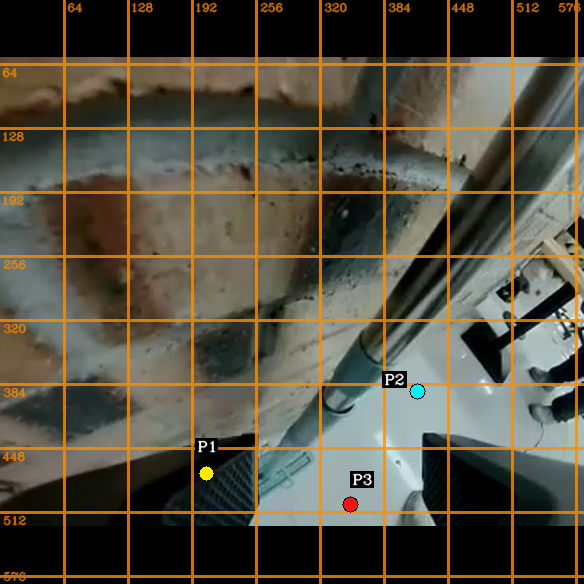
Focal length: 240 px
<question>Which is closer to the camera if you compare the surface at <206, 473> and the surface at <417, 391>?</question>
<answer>The surface at <206, 473></answer>
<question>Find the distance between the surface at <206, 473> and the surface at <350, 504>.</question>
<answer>34.3 inches</answer>
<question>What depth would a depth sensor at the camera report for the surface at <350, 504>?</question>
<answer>23.7 inches</answer>
